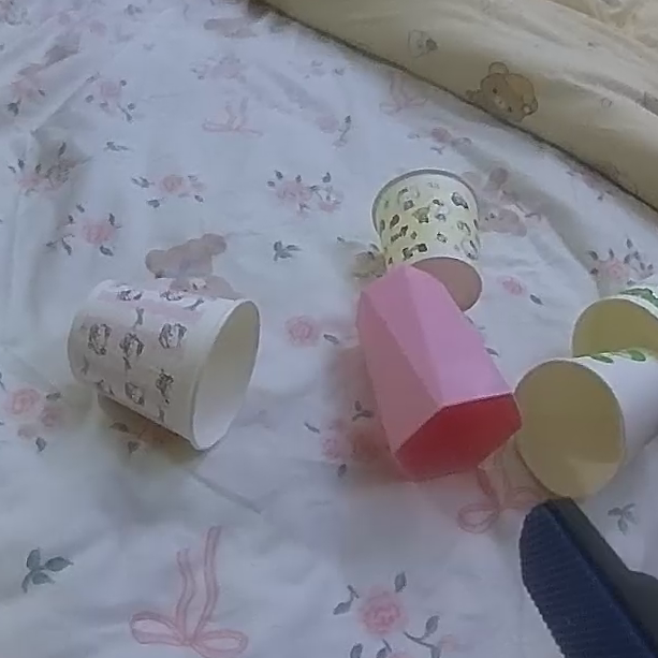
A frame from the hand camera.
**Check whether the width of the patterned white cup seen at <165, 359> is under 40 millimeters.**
no

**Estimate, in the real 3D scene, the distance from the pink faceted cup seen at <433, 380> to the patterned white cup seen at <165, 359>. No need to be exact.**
About 118 millimeters.

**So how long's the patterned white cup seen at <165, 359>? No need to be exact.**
91 millimeters end to end.

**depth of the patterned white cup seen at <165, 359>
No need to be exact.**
279 millimeters from the camera.

